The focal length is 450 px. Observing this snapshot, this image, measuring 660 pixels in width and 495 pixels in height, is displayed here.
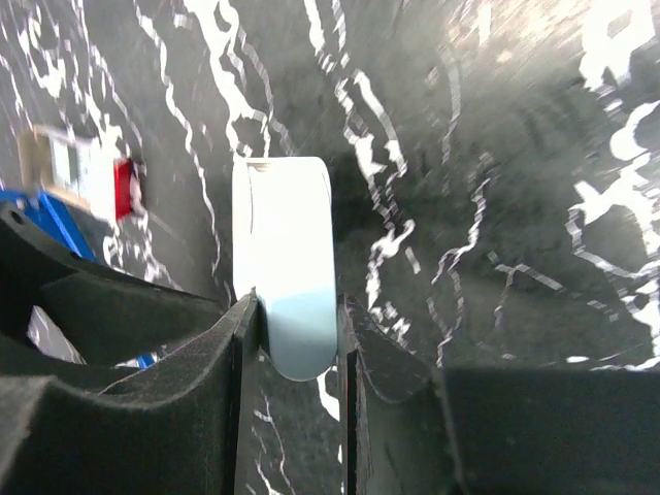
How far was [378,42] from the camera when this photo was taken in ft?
0.56

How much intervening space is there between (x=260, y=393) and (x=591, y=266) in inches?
7.62

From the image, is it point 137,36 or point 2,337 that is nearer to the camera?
point 2,337

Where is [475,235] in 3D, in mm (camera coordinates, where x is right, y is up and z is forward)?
(57, 5, 177)

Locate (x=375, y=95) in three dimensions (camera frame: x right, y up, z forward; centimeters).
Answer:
(1.8, 6.0, 17.7)

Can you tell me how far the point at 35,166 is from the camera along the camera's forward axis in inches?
11.87

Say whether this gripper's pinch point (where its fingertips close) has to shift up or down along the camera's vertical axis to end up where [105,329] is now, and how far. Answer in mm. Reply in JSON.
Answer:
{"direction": "down", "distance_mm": 23}

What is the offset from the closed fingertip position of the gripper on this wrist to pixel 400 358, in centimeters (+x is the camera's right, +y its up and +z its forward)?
(2.5, -0.3, -5.9)

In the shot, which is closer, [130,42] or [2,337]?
[2,337]

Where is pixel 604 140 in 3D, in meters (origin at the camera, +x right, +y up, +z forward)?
(0.090, 0.035, 0.146)

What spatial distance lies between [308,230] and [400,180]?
7.6 centimetres

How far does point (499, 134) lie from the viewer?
0.16m

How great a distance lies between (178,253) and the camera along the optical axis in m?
0.26

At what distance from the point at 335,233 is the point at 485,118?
0.08 metres

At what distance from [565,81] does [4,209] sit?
0.23 meters

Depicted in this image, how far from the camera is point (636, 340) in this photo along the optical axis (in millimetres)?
162

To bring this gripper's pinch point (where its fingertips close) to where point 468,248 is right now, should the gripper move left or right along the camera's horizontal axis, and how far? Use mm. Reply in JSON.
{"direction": "right", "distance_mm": 66}

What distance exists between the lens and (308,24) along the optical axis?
18.0 cm

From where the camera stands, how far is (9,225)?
0.19 meters

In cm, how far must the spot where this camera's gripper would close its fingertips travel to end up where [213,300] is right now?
12.3

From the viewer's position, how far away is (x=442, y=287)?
0.19 metres

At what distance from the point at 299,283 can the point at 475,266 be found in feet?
0.29

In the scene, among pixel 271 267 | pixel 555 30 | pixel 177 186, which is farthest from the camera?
pixel 177 186

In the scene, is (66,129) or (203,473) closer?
(203,473)

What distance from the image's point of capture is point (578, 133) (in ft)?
0.49

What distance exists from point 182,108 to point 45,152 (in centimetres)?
12.9

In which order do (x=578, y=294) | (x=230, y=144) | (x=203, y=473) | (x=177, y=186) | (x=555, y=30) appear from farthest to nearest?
1. (x=177, y=186)
2. (x=230, y=144)
3. (x=578, y=294)
4. (x=555, y=30)
5. (x=203, y=473)
